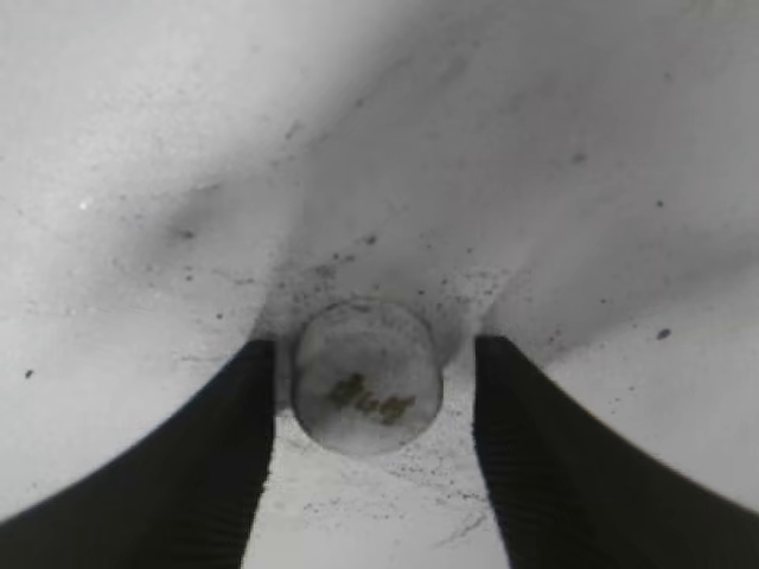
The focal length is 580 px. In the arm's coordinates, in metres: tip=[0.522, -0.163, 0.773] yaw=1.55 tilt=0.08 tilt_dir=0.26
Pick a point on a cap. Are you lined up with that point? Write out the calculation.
Cap: at (365, 377)
Spot straight below the gripper: (376, 384)
Gap right in the picture ≈ -0.003 m
Gap up in the picture ≈ 0.012 m
Picture right, in the arm's axes = (cos(yaw), sin(yaw)) = (cos(1.55), sin(1.55)) = (0.021, 1.000)
Picture up, in the arm's axes = (-sin(yaw), cos(yaw)) = (-1.000, 0.021)
Move = gap right * picture right + gap up * picture up = -0.003 * (0.021, 1.000) + 0.012 * (-1.000, 0.021) = (-0.012, -0.003) m
New position = tip + move = (0.522, -0.163) + (-0.012, -0.003) = (0.510, -0.166) m
Distance to move = sqrt((-0.012)^2 + (-0.003)^2) = 0.012 m
Lined up (within 0.02 m)? 0.012 < 0.02, so yes
